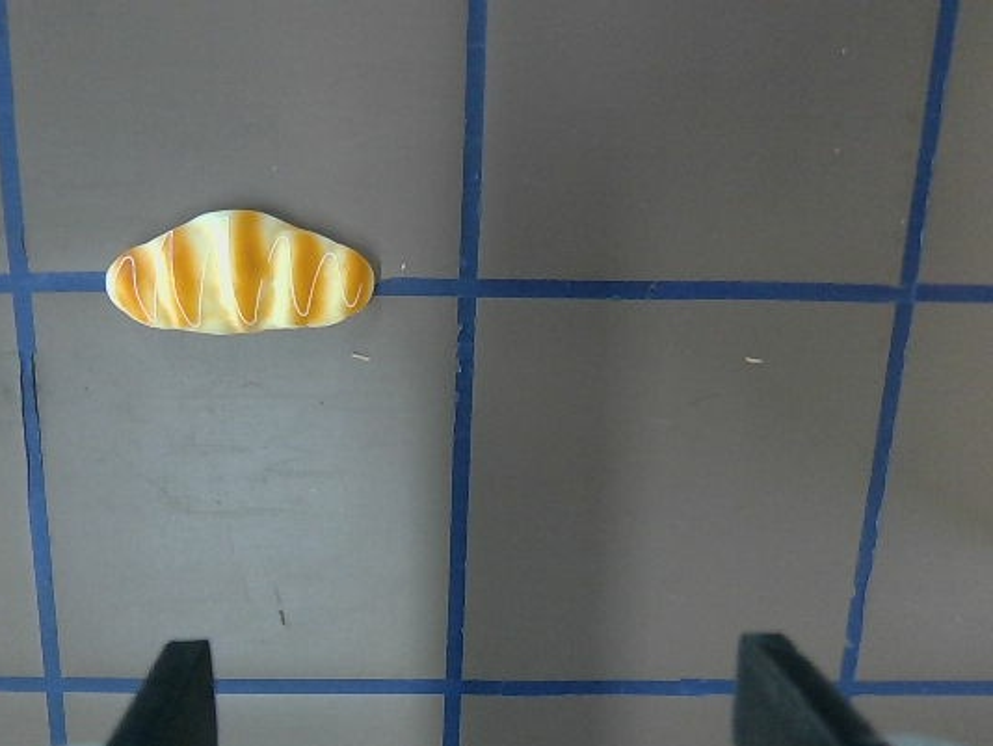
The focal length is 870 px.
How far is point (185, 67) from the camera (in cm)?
43.9
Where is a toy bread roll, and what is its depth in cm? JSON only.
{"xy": [242, 274], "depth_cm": 43.1}
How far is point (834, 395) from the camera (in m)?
0.485
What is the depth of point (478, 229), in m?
0.461
